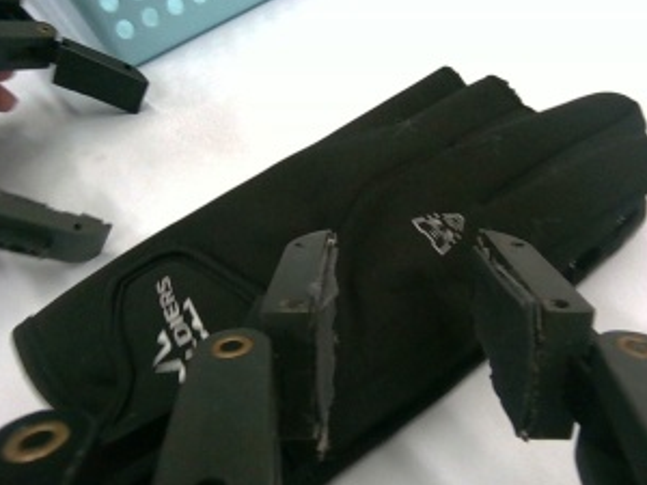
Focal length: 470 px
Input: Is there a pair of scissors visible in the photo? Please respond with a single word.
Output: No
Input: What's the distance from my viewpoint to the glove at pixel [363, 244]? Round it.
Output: Approximately 16 centimeters.
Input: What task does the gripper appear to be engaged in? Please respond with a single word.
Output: Grasping
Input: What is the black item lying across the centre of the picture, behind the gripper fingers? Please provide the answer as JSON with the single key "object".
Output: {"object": "glove"}
